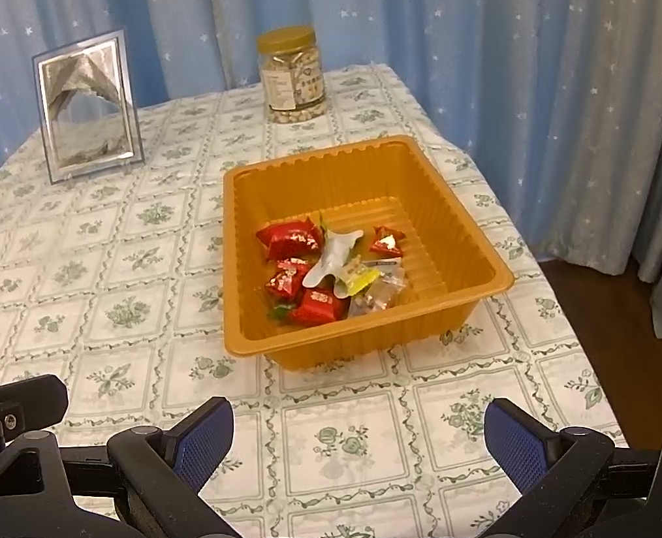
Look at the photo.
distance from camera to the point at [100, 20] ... 85 centimeters
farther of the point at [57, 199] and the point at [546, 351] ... The point at [57, 199]
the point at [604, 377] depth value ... 118 centimeters
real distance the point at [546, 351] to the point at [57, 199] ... 70 centimeters
